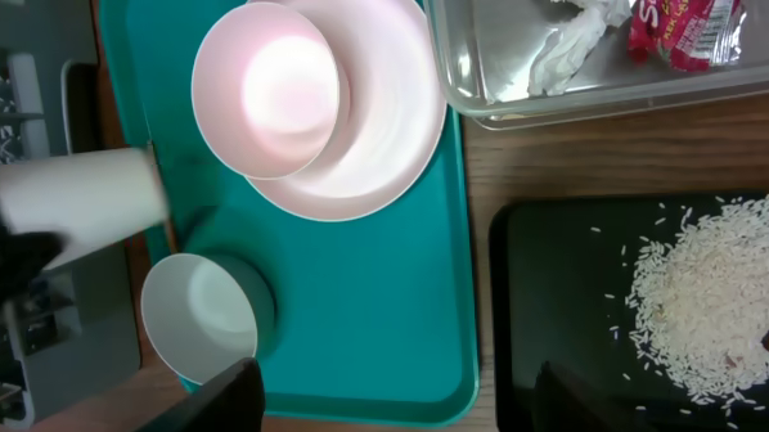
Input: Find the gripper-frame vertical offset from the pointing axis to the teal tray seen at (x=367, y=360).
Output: 186 mm down
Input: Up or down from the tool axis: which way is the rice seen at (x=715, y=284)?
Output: down
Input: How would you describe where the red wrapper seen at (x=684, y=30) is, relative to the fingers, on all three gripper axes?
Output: 160 mm to the right, 77 mm up, 186 mm forward
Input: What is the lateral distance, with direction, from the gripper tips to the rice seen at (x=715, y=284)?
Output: 210 mm to the right
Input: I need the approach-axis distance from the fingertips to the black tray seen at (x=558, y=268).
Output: 197 mm
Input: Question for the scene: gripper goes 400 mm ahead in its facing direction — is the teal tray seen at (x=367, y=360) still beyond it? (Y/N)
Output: N
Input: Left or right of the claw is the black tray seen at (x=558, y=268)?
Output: right
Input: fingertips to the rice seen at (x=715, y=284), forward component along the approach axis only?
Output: 163 mm
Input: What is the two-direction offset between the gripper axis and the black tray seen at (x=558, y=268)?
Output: 118 mm to the right, 82 mm down
